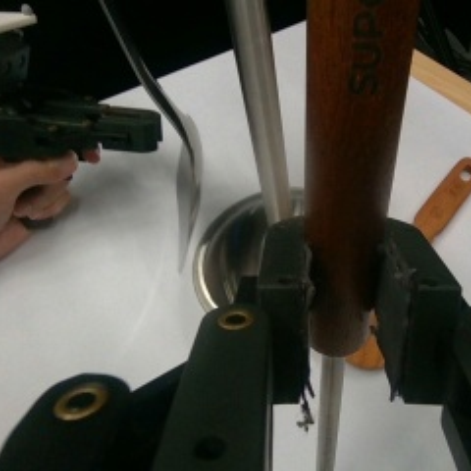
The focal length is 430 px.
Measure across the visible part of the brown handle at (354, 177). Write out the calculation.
Physical size ≈ 1.7 cm
Endpoints: (305, 177), (391, 178)
Apparent size = sqrt((391 - 305)^2 + (178 - 177)^2) = 86 px
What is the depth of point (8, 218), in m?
0.341
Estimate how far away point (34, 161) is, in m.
0.308
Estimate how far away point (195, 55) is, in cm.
141.3
